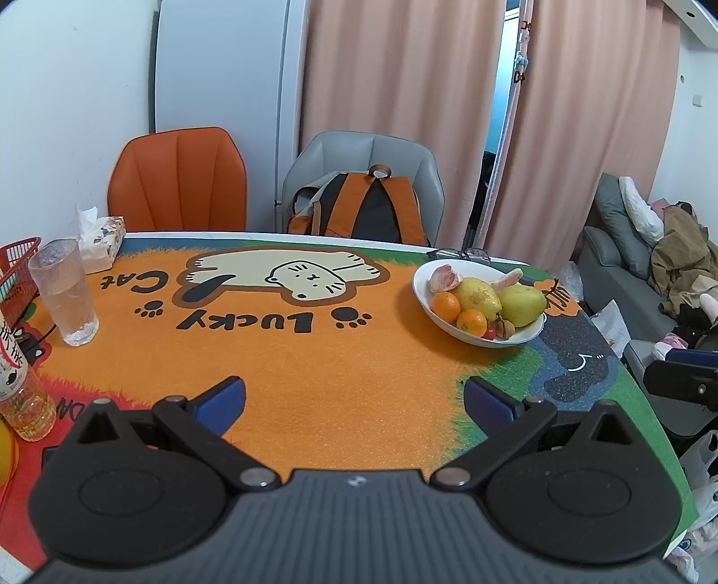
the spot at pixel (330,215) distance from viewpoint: 84.0 cm
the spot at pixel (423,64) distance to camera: 128.5 cm
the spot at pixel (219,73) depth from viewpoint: 87.5 cm
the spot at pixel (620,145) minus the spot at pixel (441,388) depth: 112.3 cm
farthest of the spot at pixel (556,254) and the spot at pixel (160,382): the spot at pixel (556,254)
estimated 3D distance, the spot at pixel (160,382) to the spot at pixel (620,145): 252.5 cm
